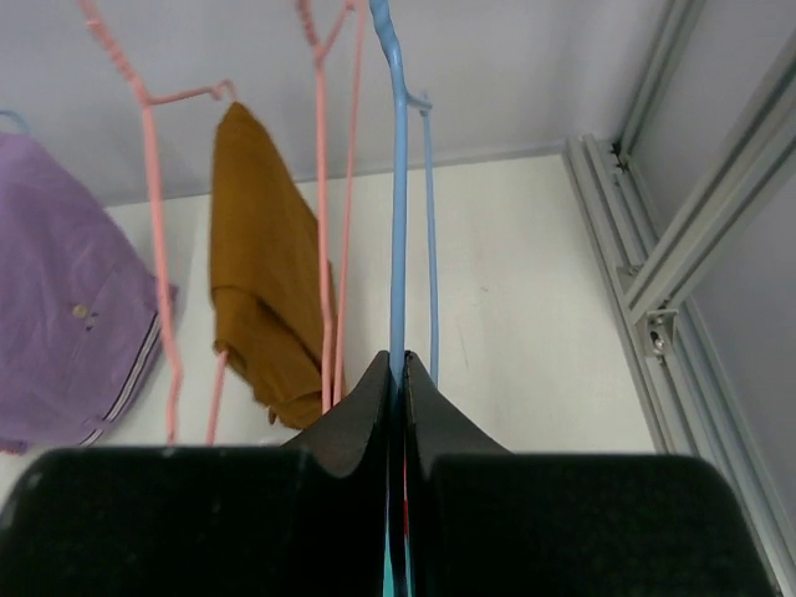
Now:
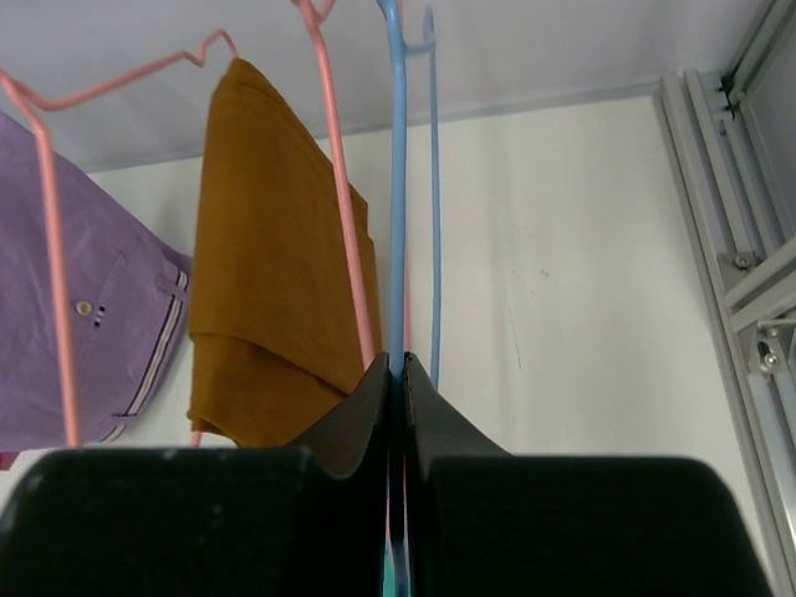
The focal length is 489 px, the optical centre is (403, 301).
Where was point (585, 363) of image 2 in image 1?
[520, 360]
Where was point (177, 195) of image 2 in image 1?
[155, 232]
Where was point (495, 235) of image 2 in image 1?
[441, 261]
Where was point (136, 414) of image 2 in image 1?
[112, 421]
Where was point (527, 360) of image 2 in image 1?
[472, 359]
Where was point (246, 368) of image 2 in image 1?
[255, 317]
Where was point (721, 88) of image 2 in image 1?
[613, 151]
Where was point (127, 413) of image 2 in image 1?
[106, 418]
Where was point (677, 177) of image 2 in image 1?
[584, 214]
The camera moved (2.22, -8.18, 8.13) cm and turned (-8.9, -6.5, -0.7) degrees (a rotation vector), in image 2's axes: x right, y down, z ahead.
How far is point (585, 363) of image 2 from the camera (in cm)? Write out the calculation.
Same point in image 1: (520, 360)
Lens distortion: small
With the camera's turn undone = (520, 360) rotated by (8.9, 6.5, 0.7) degrees = (579, 286)
Shift in y = 286 - 363 = -77 px
Pixels from centre = 286 - 301 = -15 px
Depth = (focal length · move down - pixels from centre · move ahead) / shift = (489 · (-8.18) - (-15) · 8.13) / (-77) = (-4000.02 - (-121.95)) / (-77) = -3878.07 / (-77) = 50.4 cm
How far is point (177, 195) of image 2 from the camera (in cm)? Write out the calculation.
Same point in image 1: (155, 232)
Lens distortion: small
With the camera's turn undone = (155, 232) rotated by (8.9, 6.5, 0.7) degrees = (216, 155)
Shift in y = 155 - 195 = -40 px
Pixels from centre = 155 - 301 = -146 px
Depth = (focal length · move down - pixels from centre · move ahead) / shift = (489 · (-8.18) - (-146) · 8.13) / (-40) = (-4000.02 - (-1186.98)) / (-40) = -2813.04 / (-40) = 70.3 cm
